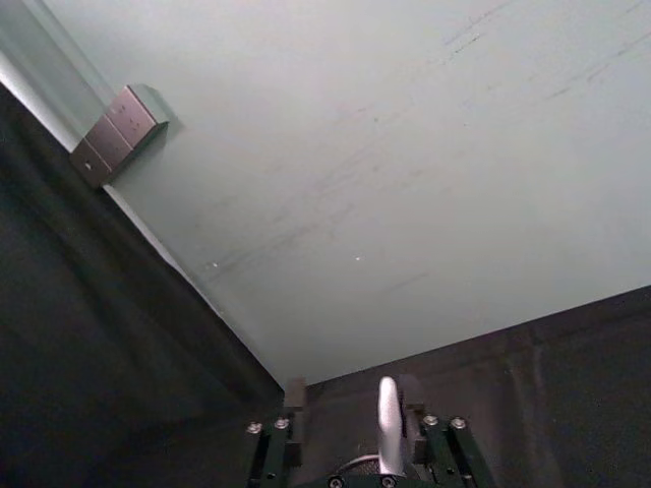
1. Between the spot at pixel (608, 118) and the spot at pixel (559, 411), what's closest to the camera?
The spot at pixel (559, 411)
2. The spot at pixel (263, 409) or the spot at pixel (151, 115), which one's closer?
The spot at pixel (263, 409)
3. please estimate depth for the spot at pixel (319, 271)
Approx. 0.848 meters
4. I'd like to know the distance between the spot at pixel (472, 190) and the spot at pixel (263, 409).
Approx. 0.483 meters
